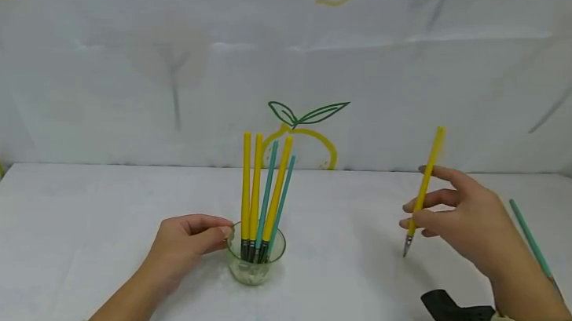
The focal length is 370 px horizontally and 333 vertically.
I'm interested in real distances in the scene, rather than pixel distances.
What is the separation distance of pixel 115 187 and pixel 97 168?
80 millimetres

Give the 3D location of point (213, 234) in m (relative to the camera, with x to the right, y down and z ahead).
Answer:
(-0.088, 0.101, 0.443)

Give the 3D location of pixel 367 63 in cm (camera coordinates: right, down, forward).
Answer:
(9.9, -13.9, 51.7)

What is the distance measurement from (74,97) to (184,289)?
35.4cm

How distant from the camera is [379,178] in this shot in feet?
2.229

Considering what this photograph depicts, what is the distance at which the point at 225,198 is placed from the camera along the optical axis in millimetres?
590

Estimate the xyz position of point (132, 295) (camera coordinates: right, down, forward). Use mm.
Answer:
(-164, 163, 370)

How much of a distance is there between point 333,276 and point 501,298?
0.577 feet

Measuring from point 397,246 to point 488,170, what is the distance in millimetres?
232

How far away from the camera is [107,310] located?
1.172 ft

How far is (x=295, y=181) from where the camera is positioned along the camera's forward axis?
64.8cm

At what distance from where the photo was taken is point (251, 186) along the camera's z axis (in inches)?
18.74

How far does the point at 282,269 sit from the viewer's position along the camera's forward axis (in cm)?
52.4

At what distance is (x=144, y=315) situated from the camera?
1.264 feet

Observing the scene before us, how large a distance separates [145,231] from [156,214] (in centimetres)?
3.4

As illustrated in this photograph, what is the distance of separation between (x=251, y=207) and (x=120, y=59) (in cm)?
28.5

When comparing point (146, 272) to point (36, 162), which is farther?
point (36, 162)

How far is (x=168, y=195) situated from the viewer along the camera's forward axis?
1.879 feet

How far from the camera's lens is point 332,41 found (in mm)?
480
